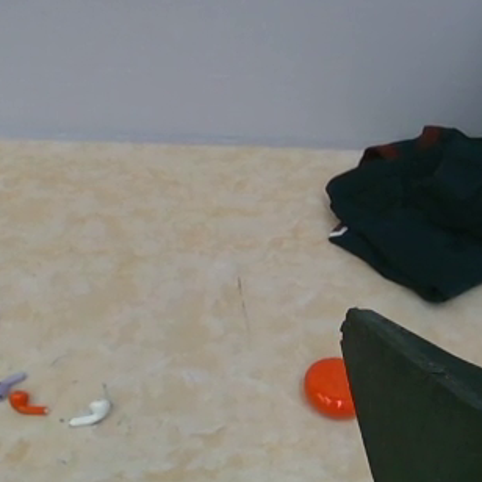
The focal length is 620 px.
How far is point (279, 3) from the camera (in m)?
0.645
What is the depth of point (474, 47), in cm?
64.7
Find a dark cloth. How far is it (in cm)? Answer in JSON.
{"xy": [442, 208], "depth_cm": 55.9}
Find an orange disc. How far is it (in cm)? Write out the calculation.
Pixel: (327, 388)
Edge pixels: (320, 361), (333, 417)
Span in pixels = √((333 - 320)² + (417 - 361)²) = 57 px
Actual span ≈ 4.3 cm
Distance from the camera = focal length × actual span / span in pixels = 620 × 4.3 / 57 = 46.8 cm
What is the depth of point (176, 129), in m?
0.756
